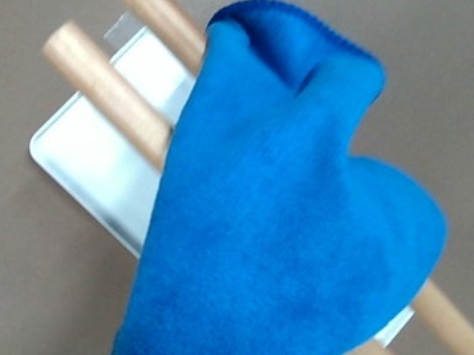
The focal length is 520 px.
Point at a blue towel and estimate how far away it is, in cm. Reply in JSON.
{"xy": [288, 243], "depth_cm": 13.6}
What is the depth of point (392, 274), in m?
0.14
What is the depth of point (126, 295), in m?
0.29
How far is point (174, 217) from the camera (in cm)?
13.5
